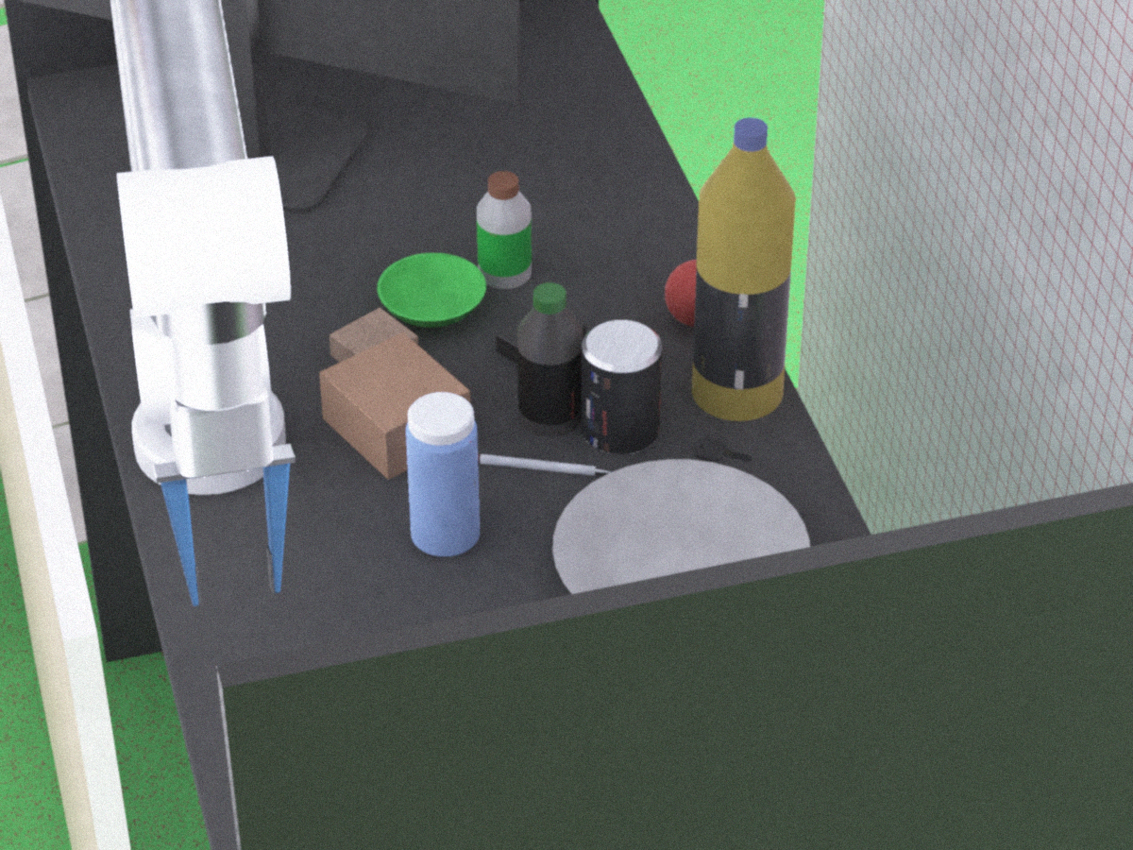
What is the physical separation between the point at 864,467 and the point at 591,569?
108.5 centimetres

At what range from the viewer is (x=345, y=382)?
2692 millimetres

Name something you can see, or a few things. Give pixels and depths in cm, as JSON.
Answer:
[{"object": "bowl", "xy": [431, 289], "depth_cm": 288.3}, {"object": "pen", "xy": [541, 465], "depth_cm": 268.3}]

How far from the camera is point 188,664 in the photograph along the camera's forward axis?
250.3cm

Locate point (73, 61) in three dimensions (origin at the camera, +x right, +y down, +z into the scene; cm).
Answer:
(-54.2, -39.9, 316.7)

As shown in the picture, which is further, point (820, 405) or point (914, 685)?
point (820, 405)

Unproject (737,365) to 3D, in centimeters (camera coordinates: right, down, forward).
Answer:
(16.0, -5.5, 269.5)

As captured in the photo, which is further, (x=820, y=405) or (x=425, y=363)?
(x=820, y=405)

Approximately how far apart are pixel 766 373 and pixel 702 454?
0.097 meters

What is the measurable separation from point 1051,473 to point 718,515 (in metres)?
0.502

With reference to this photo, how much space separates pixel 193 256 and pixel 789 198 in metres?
0.689

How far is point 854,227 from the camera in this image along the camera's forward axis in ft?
11.366

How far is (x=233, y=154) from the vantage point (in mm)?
2173

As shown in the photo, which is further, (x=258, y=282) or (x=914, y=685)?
(x=258, y=282)

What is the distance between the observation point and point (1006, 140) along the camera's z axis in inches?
115.45

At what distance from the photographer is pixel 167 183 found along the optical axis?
212.5 cm

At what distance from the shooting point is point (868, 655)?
1917mm

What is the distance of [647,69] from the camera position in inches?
188.53
